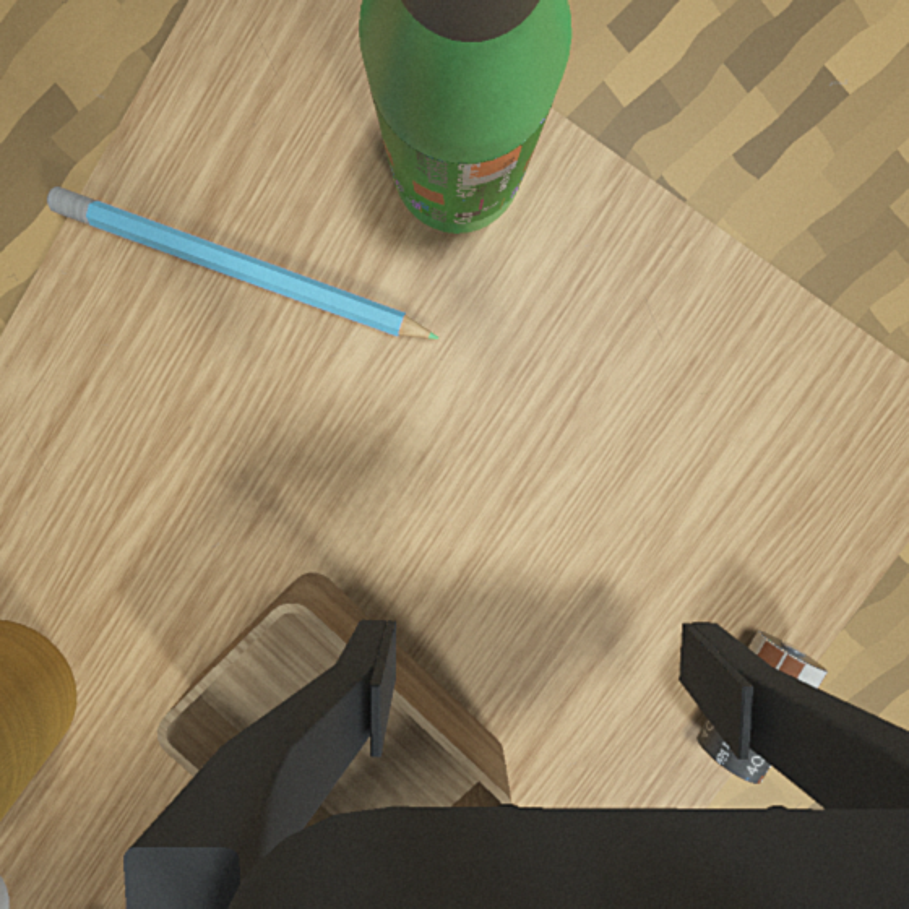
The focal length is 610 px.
Do you know how far the fingertips are from the tray at (299, 661)? Reply in plain English.
About 114 millimeters from the tray at (299, 661).
To aim at the pencil at (234, 263), where should the TCP go, across and up or down? Reply in plain English.
101 millimeters left and 116 millimeters up in the gripper's frame.
the 3d offset from hand to the bottle at (463, 98) in hand frame
Reply in plain English.
Move the gripper 22 millimeters left, 133 millimeters up and 29 millimeters back.
To point the jaws dead-on at pixel (143, 654), how much should they move horizontally and vertically in the gripper's own frame? Reply in plain English.
Shift 147 millimeters left and 34 millimeters down.
Okay so which is closer to the fingers, pixel (206, 330) or pixel (544, 335)? Reply in plain English.
Pixel (544, 335), it's closer.
Tell me how much farther the gripper must advance to line up with the pencil at (234, 263). Reply in plain English.
Roughly 61 millimeters.
how much further does the gripper need to advance to be level with pixel (143, 654)
Reply in plain English.
Something like 70 millimeters.
